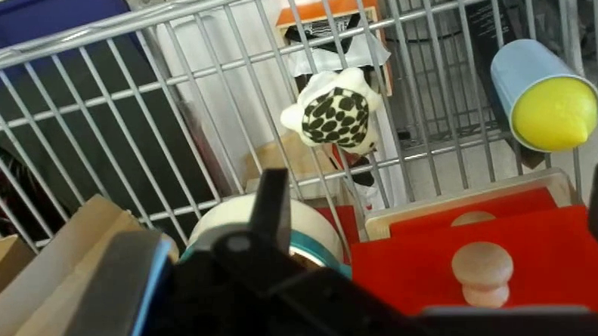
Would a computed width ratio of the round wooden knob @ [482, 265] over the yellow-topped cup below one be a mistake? no
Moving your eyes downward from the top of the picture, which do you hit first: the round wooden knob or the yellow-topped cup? the yellow-topped cup
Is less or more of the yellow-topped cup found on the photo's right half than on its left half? more
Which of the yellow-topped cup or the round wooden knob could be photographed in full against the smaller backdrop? the round wooden knob
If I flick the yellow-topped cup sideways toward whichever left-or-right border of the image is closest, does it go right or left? right
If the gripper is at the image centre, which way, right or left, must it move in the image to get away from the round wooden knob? left
